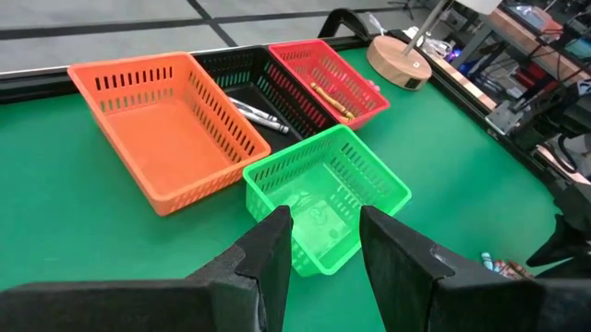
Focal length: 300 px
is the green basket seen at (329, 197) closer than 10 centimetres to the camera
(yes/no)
no
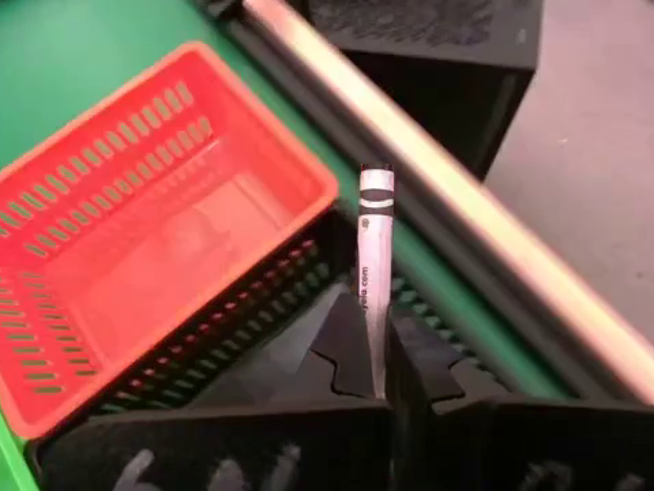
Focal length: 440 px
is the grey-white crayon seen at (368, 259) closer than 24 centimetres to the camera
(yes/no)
yes
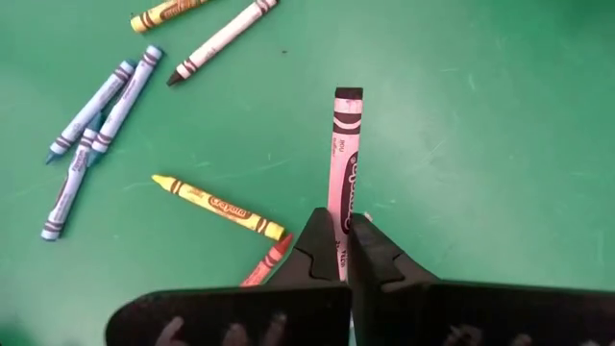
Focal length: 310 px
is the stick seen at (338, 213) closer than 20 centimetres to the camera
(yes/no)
yes
